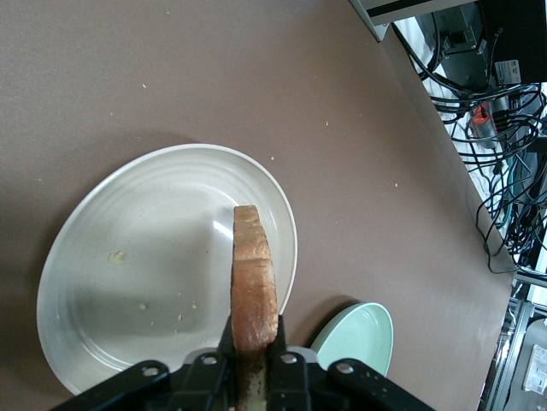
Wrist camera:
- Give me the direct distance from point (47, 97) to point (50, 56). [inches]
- Roughly 0.9 inches in a straight line.
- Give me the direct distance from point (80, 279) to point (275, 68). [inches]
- Roughly 8.9 inches in a straight line.
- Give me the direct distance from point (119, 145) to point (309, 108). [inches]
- Roughly 7.4 inches in a straight line.
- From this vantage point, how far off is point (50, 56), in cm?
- Point (50, 56) sits about 18.5 centimeters away.
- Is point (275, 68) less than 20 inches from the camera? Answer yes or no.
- yes
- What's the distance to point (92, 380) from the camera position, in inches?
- The depth is 8.6 inches.
